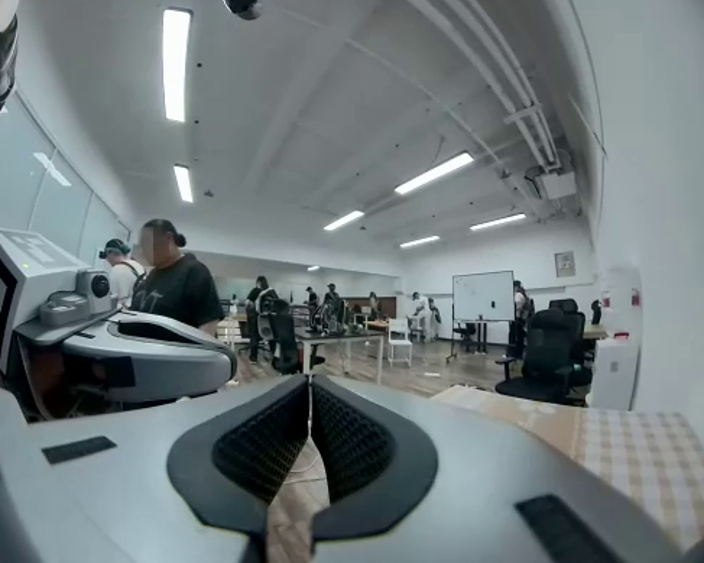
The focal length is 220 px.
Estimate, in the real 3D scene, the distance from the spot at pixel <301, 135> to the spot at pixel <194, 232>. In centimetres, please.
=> roughly 339.5 centimetres
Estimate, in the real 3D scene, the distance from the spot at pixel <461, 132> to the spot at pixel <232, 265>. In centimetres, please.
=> roughly 601.3 centimetres
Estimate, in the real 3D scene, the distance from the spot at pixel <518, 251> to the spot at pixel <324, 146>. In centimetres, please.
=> roughly 499.3 centimetres
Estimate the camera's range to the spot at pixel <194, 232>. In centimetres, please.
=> Depth: 422.0 centimetres.
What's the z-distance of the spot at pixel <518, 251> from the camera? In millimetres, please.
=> It's 4759 millimetres away.
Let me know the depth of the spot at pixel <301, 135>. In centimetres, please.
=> Depth: 297.9 centimetres.
